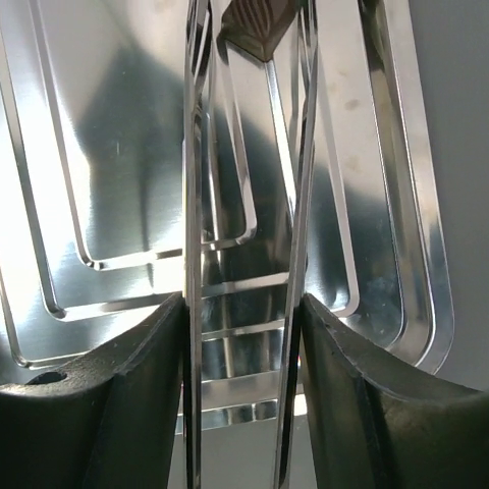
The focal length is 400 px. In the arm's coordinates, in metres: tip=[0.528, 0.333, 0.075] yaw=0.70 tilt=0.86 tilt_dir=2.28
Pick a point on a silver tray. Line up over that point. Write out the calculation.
Silver tray: pixel (54, 97)
Going straight down, the gripper lands at: (244, 287)
Gap right in the image ≈ -0.094 m
Gap up in the image ≈ 0.092 m
Image right, in the arm's axes = (cos(yaw), sin(yaw)) = (cos(0.70), sin(0.70)) = (0.765, 0.644)
Image up, in the arm's axes = (-sin(yaw), cos(yaw)) = (-0.644, 0.765)
Move = gap right × image right + gap up × image up = -0.094 × (0.765, 0.644) + 0.092 × (-0.644, 0.765) = (-0.131, 0.010) m
New position = tip + move = (0.528, 0.333) + (-0.131, 0.010) = (0.397, 0.343) m
Length of the move = √((-0.131)² + 0.010²) = 0.131 m
Lined up already (within 0.02 m)? 0.131 ≥ 0.02, so no
